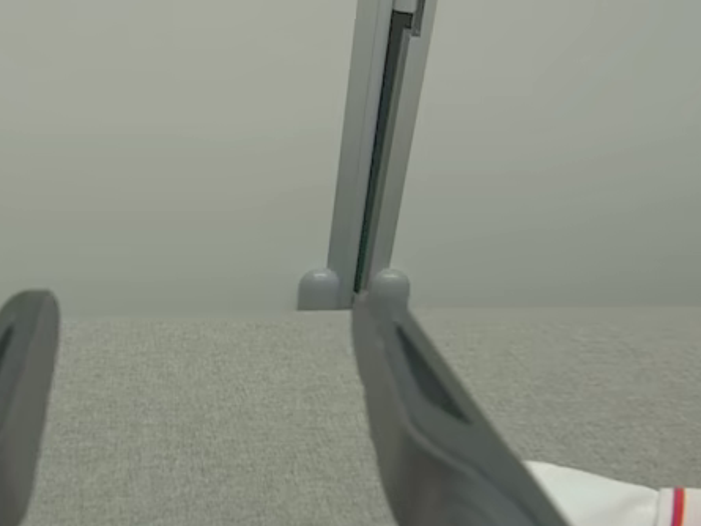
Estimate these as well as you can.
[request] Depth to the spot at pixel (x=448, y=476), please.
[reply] ~7.9 cm
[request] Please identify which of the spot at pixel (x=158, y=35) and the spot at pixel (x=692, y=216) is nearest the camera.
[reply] the spot at pixel (x=158, y=35)
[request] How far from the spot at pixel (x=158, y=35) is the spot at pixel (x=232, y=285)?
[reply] ~25.4 cm
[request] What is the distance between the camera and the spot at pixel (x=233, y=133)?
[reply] ~68.8 cm
